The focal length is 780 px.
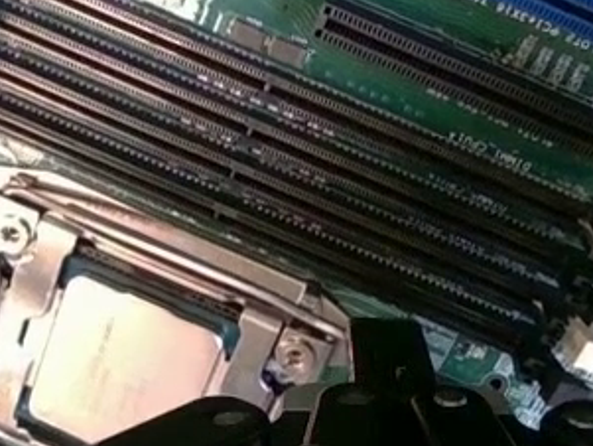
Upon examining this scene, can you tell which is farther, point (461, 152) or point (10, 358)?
point (10, 358)

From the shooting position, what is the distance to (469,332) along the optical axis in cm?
16.9

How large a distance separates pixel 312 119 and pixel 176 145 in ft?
0.10

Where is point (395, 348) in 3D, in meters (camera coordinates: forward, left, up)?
(0.139, -0.017, -0.022)

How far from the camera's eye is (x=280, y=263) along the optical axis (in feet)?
0.57

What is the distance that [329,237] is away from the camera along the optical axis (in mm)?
170

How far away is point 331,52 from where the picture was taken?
0.15 meters

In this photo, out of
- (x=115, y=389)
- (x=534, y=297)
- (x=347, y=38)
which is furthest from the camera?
(x=115, y=389)

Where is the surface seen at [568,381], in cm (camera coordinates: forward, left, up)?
(15.7, -5.4, -3.1)

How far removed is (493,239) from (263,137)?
0.05 meters

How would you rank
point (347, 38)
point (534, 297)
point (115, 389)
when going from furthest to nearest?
1. point (115, 389)
2. point (534, 297)
3. point (347, 38)

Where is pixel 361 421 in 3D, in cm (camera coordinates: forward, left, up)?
(10.9, -0.9, -2.7)

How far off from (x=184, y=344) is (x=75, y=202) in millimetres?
40

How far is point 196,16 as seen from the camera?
0.510 feet

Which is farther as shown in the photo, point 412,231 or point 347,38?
point 412,231

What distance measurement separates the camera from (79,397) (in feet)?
0.62

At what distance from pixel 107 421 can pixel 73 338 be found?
0.89 inches

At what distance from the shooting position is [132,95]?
16.4cm

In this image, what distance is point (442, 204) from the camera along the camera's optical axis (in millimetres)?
160

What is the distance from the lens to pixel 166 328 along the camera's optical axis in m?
0.18

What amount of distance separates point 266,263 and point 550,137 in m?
0.07

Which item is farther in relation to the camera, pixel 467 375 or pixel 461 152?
pixel 467 375
